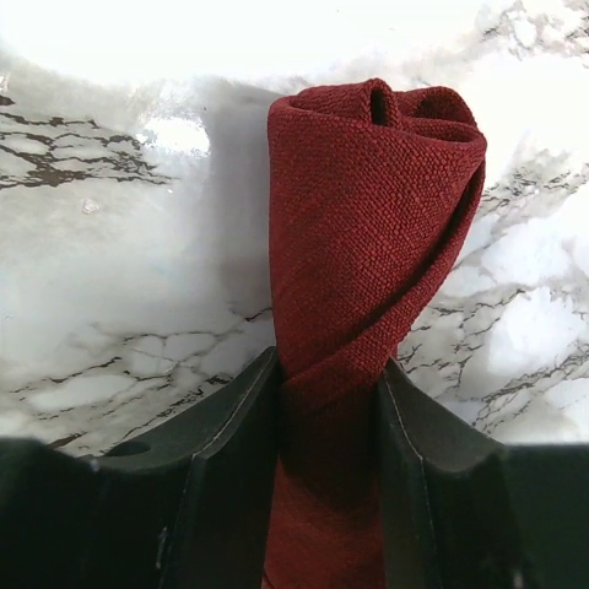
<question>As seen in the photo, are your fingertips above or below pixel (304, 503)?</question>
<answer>Above</answer>
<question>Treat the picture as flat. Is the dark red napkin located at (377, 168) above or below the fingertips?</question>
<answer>Above</answer>
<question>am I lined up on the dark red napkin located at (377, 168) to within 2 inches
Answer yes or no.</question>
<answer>No</answer>
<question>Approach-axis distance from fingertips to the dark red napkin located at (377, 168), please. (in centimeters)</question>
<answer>1.0 centimeters</answer>
